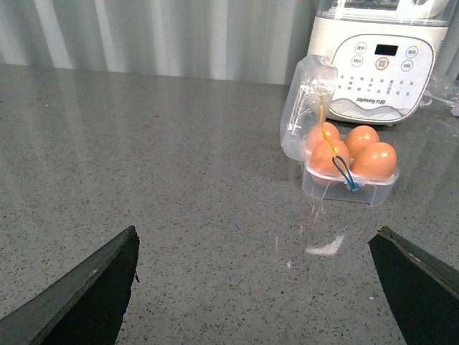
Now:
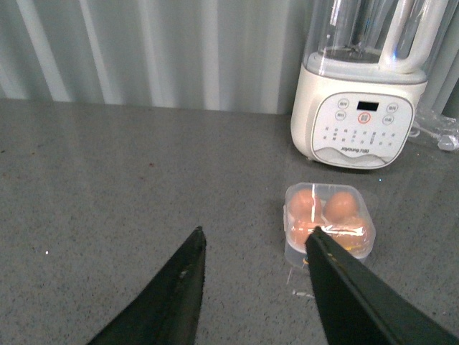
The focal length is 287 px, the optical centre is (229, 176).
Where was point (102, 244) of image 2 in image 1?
[104, 175]
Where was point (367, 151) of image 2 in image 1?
[383, 102]
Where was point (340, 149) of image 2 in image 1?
[355, 99]
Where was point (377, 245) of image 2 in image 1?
[399, 185]
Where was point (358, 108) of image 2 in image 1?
[376, 52]
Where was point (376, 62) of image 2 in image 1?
[394, 9]
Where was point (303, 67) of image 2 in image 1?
[317, 17]
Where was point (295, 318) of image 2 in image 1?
[318, 240]
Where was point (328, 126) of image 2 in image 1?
[344, 74]
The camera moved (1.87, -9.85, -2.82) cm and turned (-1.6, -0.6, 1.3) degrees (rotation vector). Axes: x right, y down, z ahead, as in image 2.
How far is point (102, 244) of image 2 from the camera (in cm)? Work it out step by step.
Same point in image 1: (104, 175)
Lens distortion: small
Corrected for the turn = (104, 175) rotated by (1.6, 0.6, -1.3) degrees = (107, 170)
Disparity in y = 170 - 244 = -74 px
Pixels from centre = 170 - 176 = -6 px
Depth = (focal length × move down - pixels from centre × move ahead) / disparity = (287 × (-9.85) - (-6) × (-2.82)) / (-74) = (-2826.95 - 16.92) / (-74) = -2843.87 / (-74) = 38.4 cm
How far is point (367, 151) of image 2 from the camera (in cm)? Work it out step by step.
Same point in image 1: (383, 102)
Lens distortion: small
Corrected for the turn = (383, 102) rotated by (1.6, 0.6, -1.3) degrees = (386, 89)
Disparity in y = 89 - 151 = -62 px
Pixels from centre = 89 - 176 = -87 px
Depth = (focal length × move down - pixels from centre × move ahead) / disparity = (287 × (-9.85) - (-87) × (-2.82)) / (-62) = (-2826.95 - 245.34) / (-62) = -3072.29 / (-62) = 49.6 cm
